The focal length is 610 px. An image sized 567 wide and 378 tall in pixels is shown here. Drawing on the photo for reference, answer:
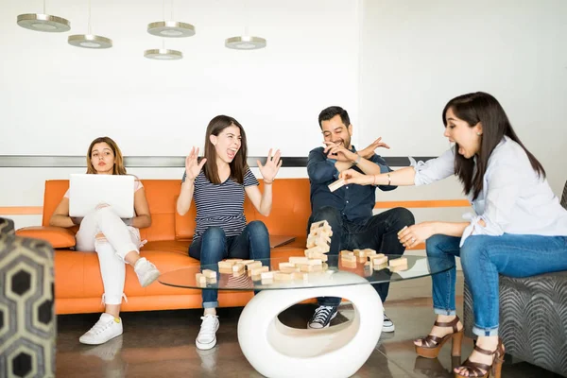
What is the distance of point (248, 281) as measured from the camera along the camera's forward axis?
199cm

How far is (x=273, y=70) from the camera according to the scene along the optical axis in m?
5.76

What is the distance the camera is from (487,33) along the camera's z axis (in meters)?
5.23

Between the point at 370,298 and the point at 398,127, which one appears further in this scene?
the point at 398,127

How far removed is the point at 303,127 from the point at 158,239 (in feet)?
9.07

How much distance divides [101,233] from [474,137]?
1711 mm

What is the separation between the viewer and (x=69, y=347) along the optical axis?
2.60 m

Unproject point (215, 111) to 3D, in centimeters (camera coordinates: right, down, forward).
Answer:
(-63, -71, 564)

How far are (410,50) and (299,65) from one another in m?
1.06

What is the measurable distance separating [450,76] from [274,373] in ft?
12.8

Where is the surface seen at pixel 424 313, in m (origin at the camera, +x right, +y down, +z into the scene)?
(0.75, 0.66, 3.22)

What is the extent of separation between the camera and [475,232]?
84.7 inches

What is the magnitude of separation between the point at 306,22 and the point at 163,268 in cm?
367

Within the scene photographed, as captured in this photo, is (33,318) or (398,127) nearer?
(33,318)

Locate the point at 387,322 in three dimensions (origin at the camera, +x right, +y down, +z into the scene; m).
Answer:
(0.49, 0.63, 2.85)

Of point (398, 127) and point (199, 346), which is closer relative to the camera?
point (199, 346)

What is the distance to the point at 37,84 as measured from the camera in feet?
16.9

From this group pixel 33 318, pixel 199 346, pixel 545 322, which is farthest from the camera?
pixel 199 346

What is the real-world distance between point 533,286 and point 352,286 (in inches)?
24.7

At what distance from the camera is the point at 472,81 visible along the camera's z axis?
17.4ft

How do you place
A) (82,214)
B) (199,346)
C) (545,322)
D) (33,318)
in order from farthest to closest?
(82,214) → (199,346) → (545,322) → (33,318)

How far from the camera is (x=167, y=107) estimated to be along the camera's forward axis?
5555mm

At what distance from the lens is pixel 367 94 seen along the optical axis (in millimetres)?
5750
